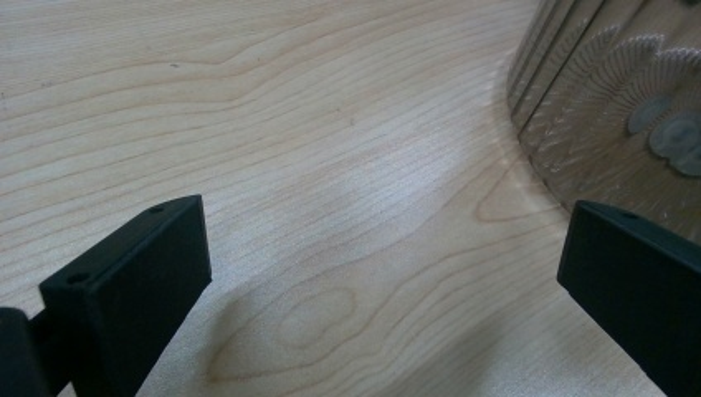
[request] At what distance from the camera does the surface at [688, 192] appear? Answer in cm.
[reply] 10
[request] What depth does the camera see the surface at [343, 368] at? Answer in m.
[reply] 0.10
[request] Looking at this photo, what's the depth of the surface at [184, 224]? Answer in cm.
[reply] 8
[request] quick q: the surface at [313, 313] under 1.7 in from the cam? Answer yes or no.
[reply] no
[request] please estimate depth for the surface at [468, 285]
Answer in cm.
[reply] 11
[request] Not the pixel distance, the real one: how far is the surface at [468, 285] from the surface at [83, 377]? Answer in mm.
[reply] 99
